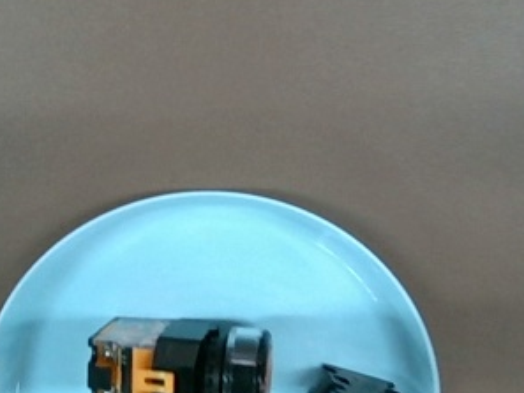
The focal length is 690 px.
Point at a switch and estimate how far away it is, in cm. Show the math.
Pixel: (177, 369)
Edge pixels: (89, 364), (270, 371)
Size in pixels = √((270 - 89)² + (371 - 364)²) = 181 px
Actual size ≈ 6.7 cm
Depth = focal length · actual size / size in pixels = 690 · 6.7 / 181 = 25.5 cm
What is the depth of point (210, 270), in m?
0.28
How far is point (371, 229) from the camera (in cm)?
27.8
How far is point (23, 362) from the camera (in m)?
0.28
